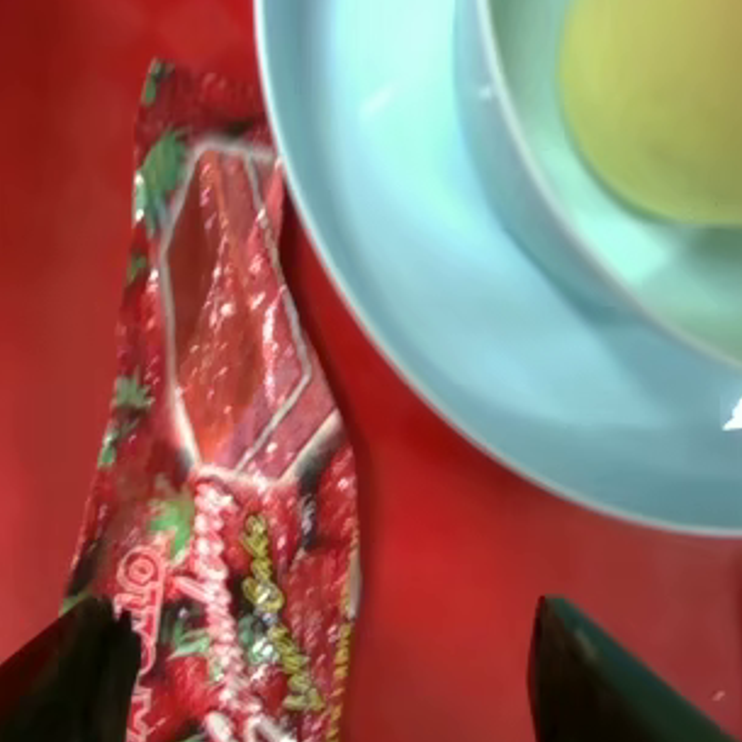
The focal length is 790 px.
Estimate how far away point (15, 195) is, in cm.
14.2
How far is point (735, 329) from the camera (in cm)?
14.7
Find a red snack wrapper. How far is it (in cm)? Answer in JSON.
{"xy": [220, 529], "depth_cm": 14.8}
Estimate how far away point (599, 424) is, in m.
0.152
